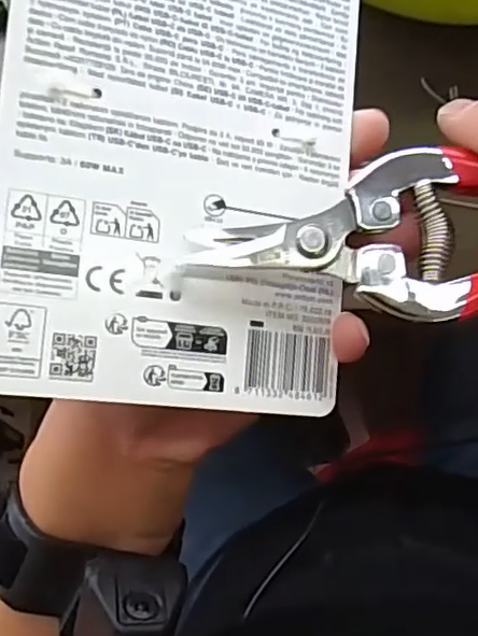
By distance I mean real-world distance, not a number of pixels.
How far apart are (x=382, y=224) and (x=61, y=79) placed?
0.317 feet

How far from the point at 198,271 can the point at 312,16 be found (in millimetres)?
91

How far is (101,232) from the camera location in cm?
18.7

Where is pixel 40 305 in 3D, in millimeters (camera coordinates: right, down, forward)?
(-52, -3, 181)

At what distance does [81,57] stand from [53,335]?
0.254 ft

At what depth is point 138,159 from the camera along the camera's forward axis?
0.192 meters

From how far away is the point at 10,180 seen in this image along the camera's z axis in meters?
0.184

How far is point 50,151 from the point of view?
0.187 m

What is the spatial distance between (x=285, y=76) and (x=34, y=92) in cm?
7.3

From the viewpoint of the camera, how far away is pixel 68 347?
181 millimetres

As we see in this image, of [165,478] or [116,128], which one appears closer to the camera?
[116,128]

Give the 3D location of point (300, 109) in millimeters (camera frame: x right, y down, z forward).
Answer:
(20, -64, 207)

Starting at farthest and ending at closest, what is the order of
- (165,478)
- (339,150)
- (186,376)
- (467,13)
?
1. (467,13)
2. (165,478)
3. (339,150)
4. (186,376)

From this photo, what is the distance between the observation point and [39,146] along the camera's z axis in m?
0.187

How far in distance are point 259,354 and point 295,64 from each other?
0.299ft

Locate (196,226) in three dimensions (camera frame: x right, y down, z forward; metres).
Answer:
(-0.012, -0.026, 0.193)

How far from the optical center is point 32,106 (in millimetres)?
188

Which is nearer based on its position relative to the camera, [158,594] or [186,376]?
[186,376]

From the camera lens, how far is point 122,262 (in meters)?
0.187

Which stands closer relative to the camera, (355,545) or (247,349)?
(247,349)

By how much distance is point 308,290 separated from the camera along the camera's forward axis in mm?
199

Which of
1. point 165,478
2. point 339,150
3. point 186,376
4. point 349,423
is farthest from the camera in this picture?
point 349,423

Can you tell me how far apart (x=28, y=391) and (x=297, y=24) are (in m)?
0.137
